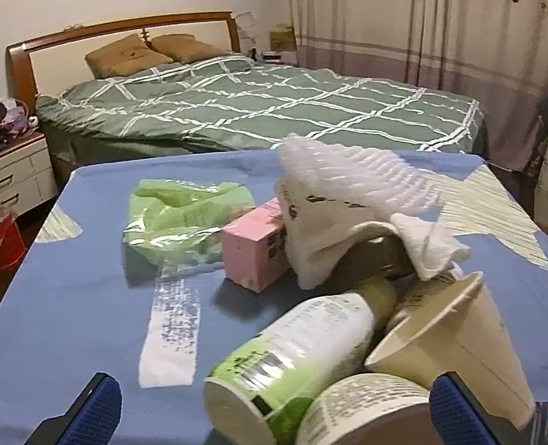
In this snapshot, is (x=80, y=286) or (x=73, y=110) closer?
(x=80, y=286)

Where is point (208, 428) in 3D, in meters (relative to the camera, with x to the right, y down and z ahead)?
(-0.040, 0.124, 0.202)

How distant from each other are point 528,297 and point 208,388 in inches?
12.30

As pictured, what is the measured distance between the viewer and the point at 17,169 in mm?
1628

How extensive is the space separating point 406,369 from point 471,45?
3.21 metres

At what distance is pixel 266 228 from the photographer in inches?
11.92

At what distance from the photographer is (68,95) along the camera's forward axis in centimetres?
190.2

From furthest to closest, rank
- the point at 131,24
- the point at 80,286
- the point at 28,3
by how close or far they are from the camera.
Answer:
the point at 131,24
the point at 28,3
the point at 80,286

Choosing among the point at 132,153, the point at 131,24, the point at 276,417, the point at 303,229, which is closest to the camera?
the point at 276,417

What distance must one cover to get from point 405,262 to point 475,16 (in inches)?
124.28

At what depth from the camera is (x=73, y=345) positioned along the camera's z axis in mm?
255

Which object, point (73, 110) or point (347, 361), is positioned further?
point (73, 110)

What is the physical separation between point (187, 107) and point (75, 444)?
1670 millimetres

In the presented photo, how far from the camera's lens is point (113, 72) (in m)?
2.04

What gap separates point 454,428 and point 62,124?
2000 mm

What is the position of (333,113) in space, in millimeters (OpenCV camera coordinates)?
(244, -460, 1526)

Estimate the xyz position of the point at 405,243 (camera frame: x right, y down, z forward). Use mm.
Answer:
(87, 13, 241)

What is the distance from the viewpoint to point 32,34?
1.77m

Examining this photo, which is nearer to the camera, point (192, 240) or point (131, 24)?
point (192, 240)

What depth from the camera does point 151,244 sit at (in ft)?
1.11

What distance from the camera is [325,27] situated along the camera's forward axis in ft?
10.47

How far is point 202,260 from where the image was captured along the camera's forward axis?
348 mm

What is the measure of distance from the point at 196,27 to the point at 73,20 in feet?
3.41
